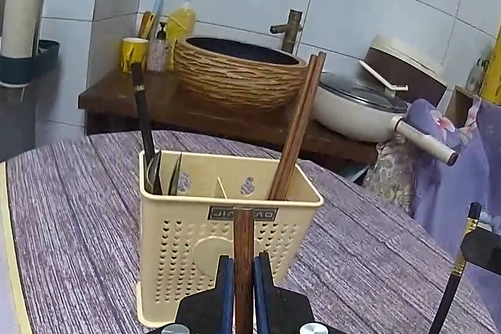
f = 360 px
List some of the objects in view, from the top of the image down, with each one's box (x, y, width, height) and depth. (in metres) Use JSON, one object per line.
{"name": "woven brown basin", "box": [174, 36, 132, 73], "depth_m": 0.830}
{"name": "yellow cup", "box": [120, 38, 29, 35], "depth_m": 1.035}
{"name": "black handled utensil", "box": [131, 63, 31, 132], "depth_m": 0.270}
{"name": "beige plastic utensil holder", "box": [136, 151, 188, 177], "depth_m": 0.258}

